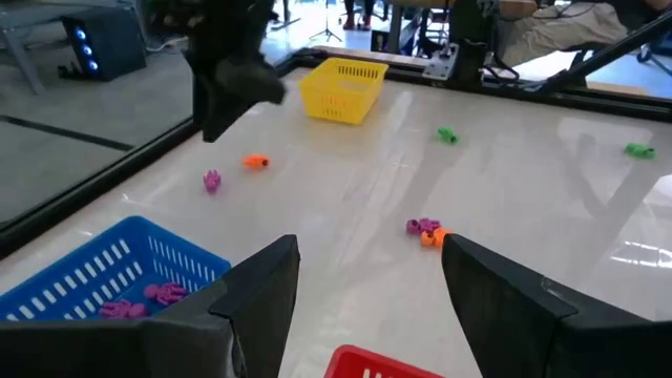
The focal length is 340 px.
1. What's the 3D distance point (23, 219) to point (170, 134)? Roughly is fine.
20 cm.
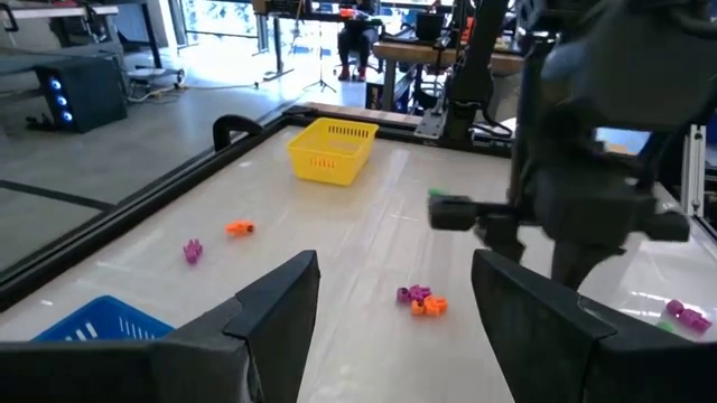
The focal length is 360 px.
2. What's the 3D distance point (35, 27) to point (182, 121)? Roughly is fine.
119 cm.
